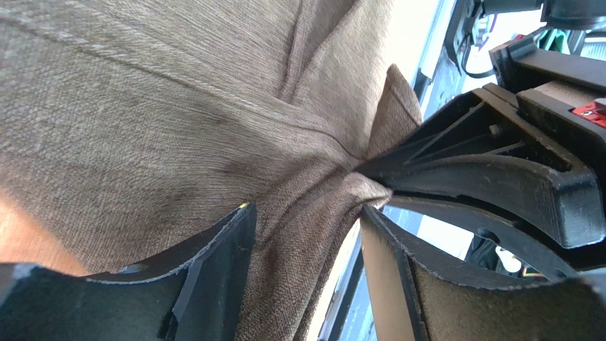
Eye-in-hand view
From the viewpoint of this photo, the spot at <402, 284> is 0.082 meters away.
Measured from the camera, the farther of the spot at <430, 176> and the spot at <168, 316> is the spot at <430, 176>.
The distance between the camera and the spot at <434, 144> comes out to 0.154 meters.
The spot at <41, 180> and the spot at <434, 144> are 0.157 meters apart.
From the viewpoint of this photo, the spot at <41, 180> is 0.091 meters away.
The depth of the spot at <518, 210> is 0.103 meters.
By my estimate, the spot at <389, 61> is 0.239 meters from the camera.
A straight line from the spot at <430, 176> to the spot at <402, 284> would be 0.070 meters long.
